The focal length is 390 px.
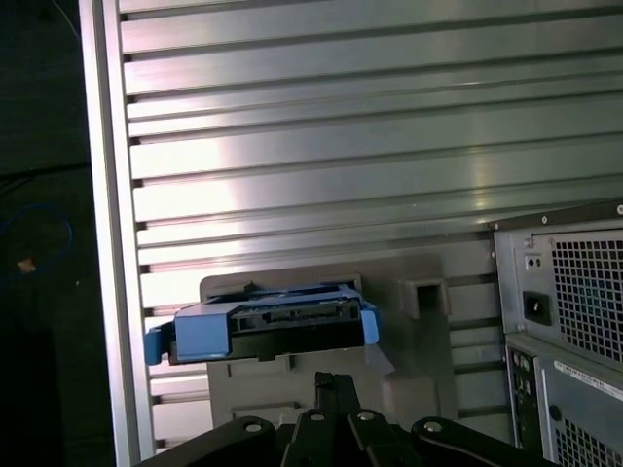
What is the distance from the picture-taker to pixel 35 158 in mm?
1201

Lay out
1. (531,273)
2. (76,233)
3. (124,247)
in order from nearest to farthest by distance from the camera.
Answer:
(531,273), (124,247), (76,233)

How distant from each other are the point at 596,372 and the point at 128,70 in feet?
1.44

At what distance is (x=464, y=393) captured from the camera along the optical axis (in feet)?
1.13

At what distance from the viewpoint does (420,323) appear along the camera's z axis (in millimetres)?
344

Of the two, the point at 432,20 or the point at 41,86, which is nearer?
the point at 432,20

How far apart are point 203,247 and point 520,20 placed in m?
0.36

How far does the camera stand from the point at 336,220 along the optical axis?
0.35 metres

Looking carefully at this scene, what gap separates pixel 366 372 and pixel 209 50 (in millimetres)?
329

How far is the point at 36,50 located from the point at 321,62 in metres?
1.32

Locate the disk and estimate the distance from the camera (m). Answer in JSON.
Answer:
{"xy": [263, 325], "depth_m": 0.195}

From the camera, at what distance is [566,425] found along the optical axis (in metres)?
0.26

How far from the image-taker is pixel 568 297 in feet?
0.89

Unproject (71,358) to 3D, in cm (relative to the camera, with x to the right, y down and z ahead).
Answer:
(-73.4, 36.8, 116.4)

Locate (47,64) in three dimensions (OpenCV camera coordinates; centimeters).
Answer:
(-84.8, -55.6, 121.9)

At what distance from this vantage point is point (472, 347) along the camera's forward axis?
34.8 cm

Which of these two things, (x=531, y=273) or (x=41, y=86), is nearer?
(x=531, y=273)

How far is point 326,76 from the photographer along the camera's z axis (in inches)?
14.06
